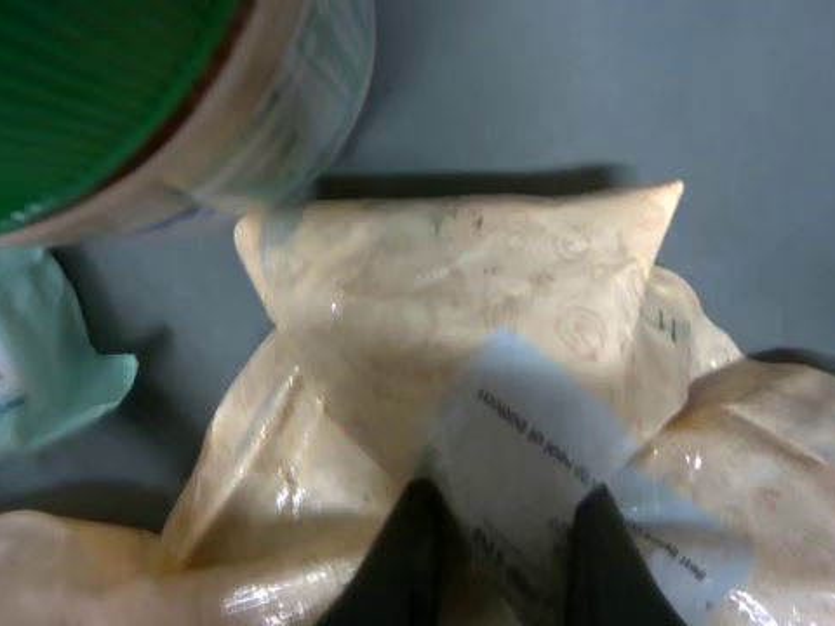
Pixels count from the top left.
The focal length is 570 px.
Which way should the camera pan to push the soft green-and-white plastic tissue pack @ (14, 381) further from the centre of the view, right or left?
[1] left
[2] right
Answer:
2
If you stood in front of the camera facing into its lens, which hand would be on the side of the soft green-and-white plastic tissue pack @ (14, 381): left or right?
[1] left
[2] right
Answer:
2
